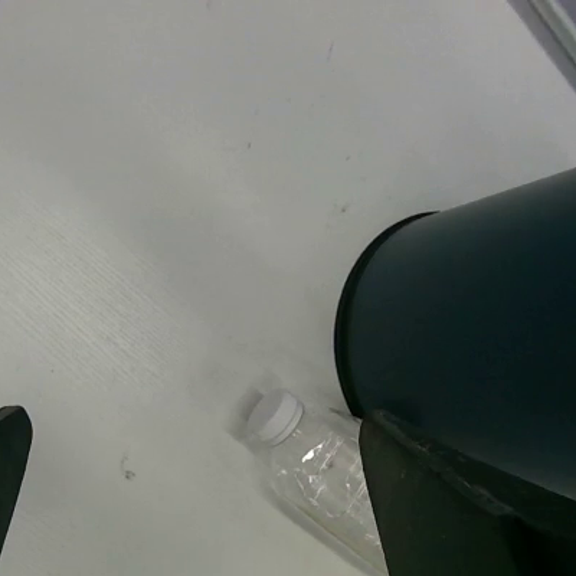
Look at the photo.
<question>Check whether the white cap measures more than 2 centimeters from side to side.</question>
<answer>yep</answer>
